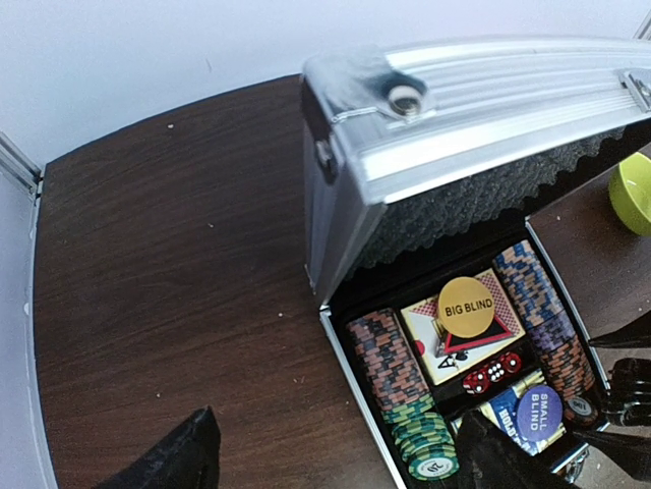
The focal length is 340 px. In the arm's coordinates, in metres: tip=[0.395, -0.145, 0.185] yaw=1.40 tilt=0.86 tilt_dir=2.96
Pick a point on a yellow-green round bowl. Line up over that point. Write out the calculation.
Yellow-green round bowl: at (629, 194)
Spot straight below the gripper: (335, 414)
Offset right in the picture ≈ 0.326 m
Offset up in the picture ≈ 0.191 m
Picture right, in the arm's axes = (cos(yaw), sin(yaw)) = (cos(1.40), sin(1.40)) = (0.170, 0.985)
Picture up, in the arm's axes = (-sin(yaw), cos(yaw)) = (-0.985, 0.170)
Move = offset right · picture right + offset up · picture up = 0.326 · (0.170, 0.985) + 0.191 · (-0.985, 0.170) = (-0.133, 0.354) m
Goal = tip + move = (0.395, -0.145) + (-0.133, 0.354) = (0.262, 0.209) m
Distance to move = √((-0.133)² + 0.354²) = 0.378 m
Lined up already (within 0.02 m)? 0.378 ≥ 0.02, so no
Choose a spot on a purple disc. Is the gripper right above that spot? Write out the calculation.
Purple disc: at (539, 417)
Spot straight below the gripper: (335, 414)
Offset right in the picture ≈ 0.163 m
Offset up in the picture ≈ -0.016 m
Picture right, in the arm's axes = (cos(yaw), sin(yaw)) = (cos(1.40), sin(1.40)) = (0.170, 0.985)
Picture up, in the arm's axes = (-sin(yaw), cos(yaw)) = (-0.985, 0.170)
Move = offset right · picture right + offset up · picture up = 0.163 · (0.170, 0.985) + (-0.016) · (-0.985, 0.170) = (0.043, 0.158) m
Goal = tip + move = (0.395, -0.145) + (0.043, 0.158) = (0.438, 0.013) m
Distance to move = √(0.043² + 0.158²) = 0.164 m
Lined up (within 0.02 m)? 0.164 ≥ 0.02, so no
